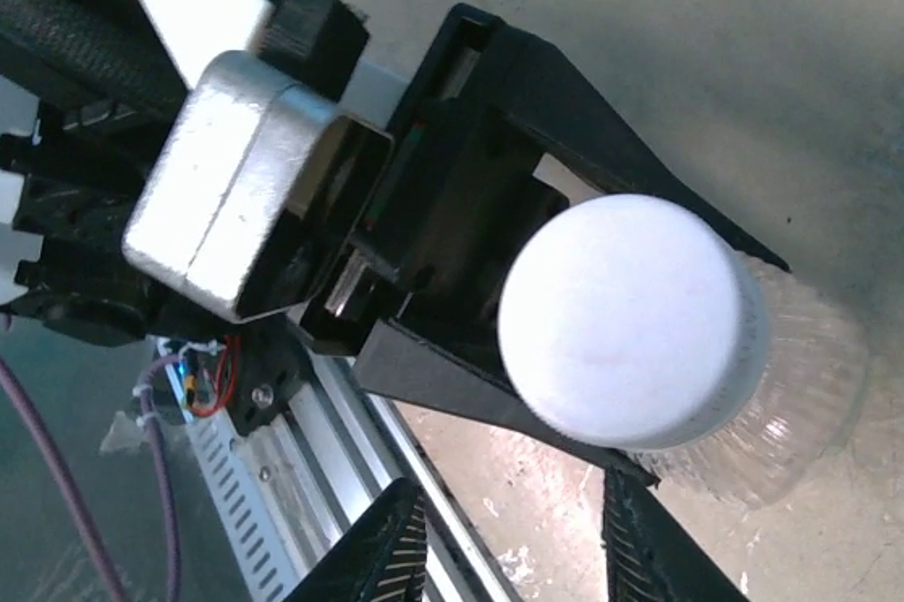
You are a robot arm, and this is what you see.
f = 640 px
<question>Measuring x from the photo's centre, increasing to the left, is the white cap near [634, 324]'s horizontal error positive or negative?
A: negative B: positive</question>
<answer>A</answer>
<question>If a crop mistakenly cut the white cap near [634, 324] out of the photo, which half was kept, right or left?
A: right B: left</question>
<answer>B</answer>
